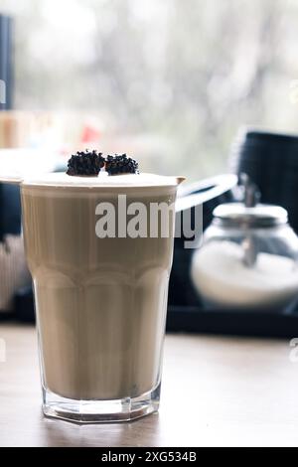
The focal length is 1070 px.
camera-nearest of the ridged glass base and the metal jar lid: the ridged glass base
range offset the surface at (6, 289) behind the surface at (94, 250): 273 millimetres
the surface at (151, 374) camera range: 683 millimetres
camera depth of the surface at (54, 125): 1099 millimetres
